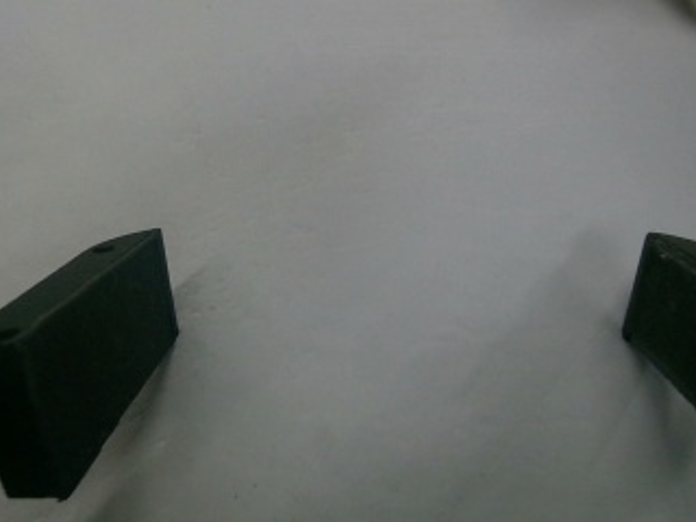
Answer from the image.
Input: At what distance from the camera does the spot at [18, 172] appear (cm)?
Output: Depth: 11.4 cm.
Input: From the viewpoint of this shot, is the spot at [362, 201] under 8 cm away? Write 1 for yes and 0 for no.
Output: 0
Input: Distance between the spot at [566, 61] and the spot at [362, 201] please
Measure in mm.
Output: Roughly 72 mm.
